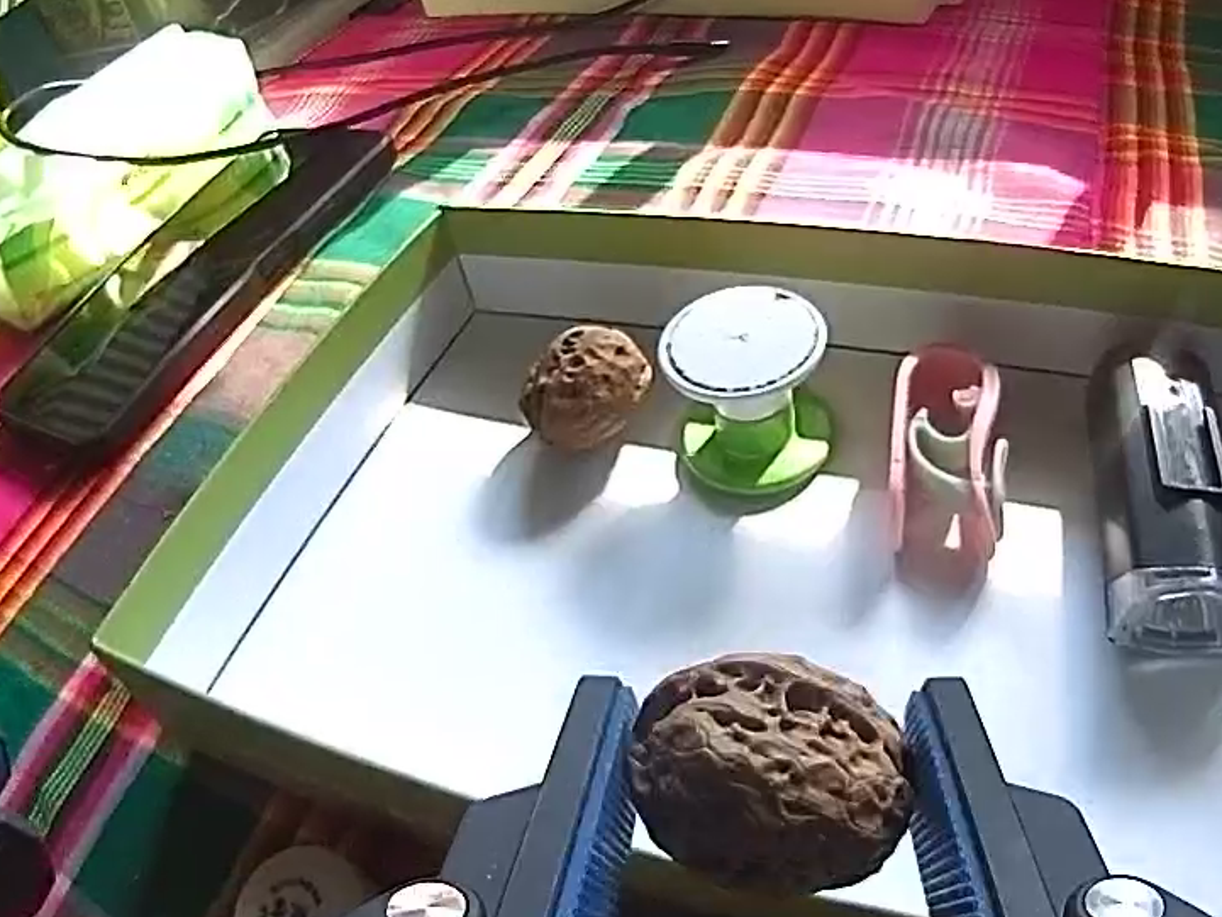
If the photo is flipped horizontally, on which side of the walnut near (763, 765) would the pink clip appear: left or right? Format: JSON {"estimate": "left"}
Would moving the walnut a bit to the left, as the camera sees it, bring it sideways closer to the pink clip? Format: JSON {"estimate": "no"}
If the robot collected items in top-down order as shown in the photo, which of the pink clip or the walnut would be collected later? Format: JSON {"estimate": "the walnut"}
In a depth map where nearer surfaces are rendered brighter, which of the pink clip or the walnut would appear darker? Format: JSON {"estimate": "the pink clip"}
If a ripple spread out evenly in all directions from the camera, which object would it pass second, the pink clip or the walnut? Format: JSON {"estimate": "the pink clip"}
